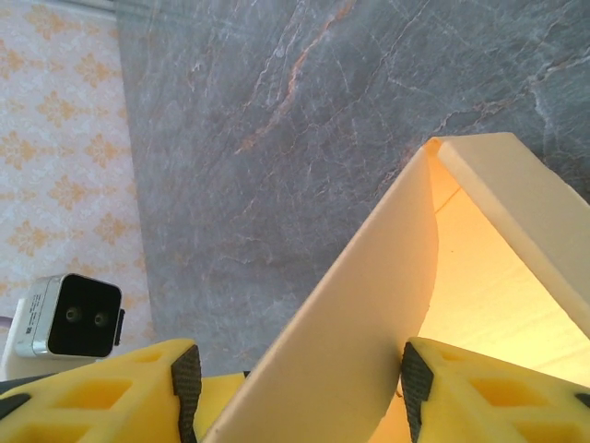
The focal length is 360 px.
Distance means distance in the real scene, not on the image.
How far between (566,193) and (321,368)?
0.318 feet

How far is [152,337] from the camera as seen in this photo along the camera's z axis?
70.8cm

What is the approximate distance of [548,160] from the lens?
14.0 centimetres

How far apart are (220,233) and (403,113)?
241 millimetres

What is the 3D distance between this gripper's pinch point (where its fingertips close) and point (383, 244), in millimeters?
36

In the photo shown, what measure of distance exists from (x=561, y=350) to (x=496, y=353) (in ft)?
0.085

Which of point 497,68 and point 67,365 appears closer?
point 497,68

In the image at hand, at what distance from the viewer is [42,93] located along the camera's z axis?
23.32 inches

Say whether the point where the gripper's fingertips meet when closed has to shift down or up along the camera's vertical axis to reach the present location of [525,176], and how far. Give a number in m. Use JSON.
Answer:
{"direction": "up", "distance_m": 0.048}

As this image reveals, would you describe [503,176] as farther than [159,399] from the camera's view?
Yes

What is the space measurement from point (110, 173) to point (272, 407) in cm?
69.2

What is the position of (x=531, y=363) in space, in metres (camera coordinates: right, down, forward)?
(0.097, 0.060, 0.149)

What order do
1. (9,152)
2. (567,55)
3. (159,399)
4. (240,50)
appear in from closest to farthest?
(159,399) → (567,55) → (240,50) → (9,152)

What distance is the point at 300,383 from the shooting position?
0.072 m

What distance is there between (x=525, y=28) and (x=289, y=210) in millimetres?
180

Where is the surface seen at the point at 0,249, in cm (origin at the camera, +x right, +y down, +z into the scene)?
(-47.0, 4.9, 56.2)

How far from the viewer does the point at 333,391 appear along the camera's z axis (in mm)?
78

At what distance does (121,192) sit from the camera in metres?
0.671

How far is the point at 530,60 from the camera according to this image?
140 millimetres

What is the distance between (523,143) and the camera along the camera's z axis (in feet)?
0.478

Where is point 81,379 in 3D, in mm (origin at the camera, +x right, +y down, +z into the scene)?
(-42, 31, 69)

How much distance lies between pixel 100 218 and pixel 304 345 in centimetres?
67.8

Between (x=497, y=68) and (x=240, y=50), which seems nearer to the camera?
(x=497, y=68)

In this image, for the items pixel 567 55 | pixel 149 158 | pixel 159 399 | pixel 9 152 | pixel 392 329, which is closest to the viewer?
pixel 159 399

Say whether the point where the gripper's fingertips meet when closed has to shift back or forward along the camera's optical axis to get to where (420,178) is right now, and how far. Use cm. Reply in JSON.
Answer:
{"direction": "forward", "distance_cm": 2.0}

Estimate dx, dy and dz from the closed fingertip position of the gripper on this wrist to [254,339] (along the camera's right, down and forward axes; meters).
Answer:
(-0.042, 0.080, 0.250)

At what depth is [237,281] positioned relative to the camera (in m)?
0.357
